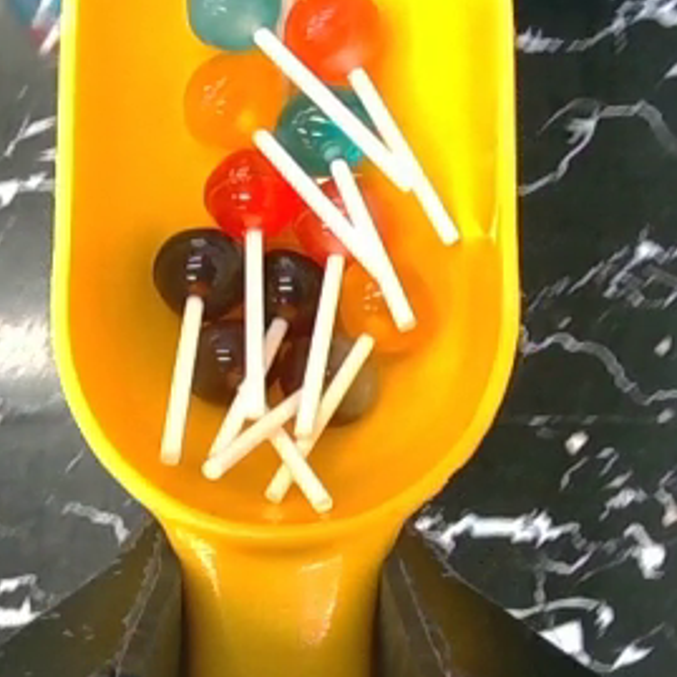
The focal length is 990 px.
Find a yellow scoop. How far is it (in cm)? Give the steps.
Location: (278, 572)
Endpoints: (64, 377), (507, 377)
Apparent size = 507 - 64 = 443 px
True size: about 5.3 cm
Depth = focal length * true size / apparent size = 990 * 5.3 / 443 = 11.8 cm
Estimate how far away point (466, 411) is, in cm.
11.8
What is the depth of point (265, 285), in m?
0.134
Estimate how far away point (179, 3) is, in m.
0.141
